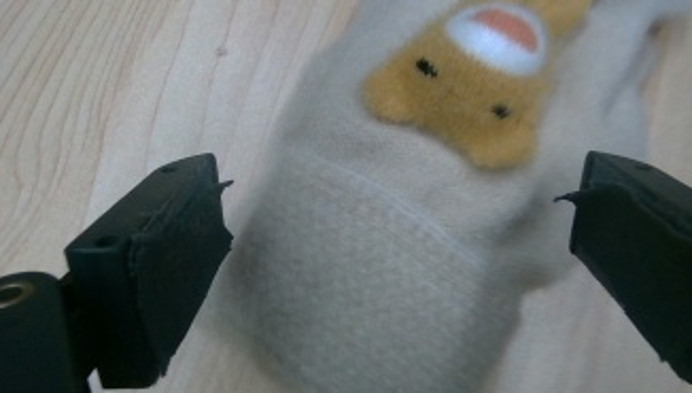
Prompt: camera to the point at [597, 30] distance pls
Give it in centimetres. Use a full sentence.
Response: The point at [597, 30] has a depth from the camera of 13 cm.

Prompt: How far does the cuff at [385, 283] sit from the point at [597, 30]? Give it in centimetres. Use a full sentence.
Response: The point at [597, 30] and the cuff at [385, 283] are 10 cm apart.

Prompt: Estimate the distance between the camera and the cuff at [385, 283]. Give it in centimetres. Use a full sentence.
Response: Relative to the camera, the cuff at [385, 283] sits at a depth of 10 cm.

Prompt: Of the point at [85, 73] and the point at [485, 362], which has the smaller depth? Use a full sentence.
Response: Of the point at [85, 73] and the point at [485, 362], the shallower in depth is the point at [485, 362].

